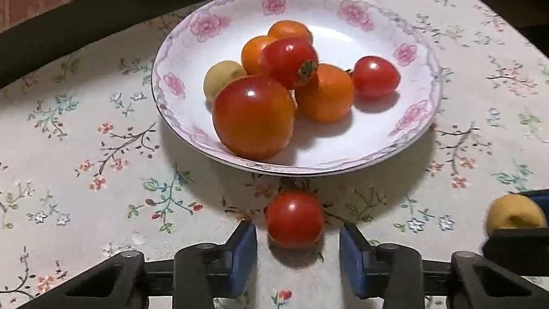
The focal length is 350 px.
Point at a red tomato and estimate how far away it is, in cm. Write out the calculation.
Pixel: (290, 58)
Edges: (266, 45), (312, 75)
Apparent size = √((312 − 266)² + (75 − 45)²) = 55 px
True size ≈ 3.0 cm
Distance = focal length × true size ÷ apparent size = 350 × 3.0 ÷ 55 = 19.1 cm
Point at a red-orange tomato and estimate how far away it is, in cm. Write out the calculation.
Pixel: (254, 111)
Edges: (212, 118), (294, 118)
Apparent size = 294 − 212 = 82 px
True size ≈ 4.0 cm
Distance = focal length × true size ÷ apparent size = 350 × 4.0 ÷ 82 = 17.1 cm
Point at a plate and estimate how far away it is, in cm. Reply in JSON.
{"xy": [349, 29], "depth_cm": 26.4}
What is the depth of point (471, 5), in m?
0.340
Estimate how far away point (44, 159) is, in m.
0.188
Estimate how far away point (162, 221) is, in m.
0.173
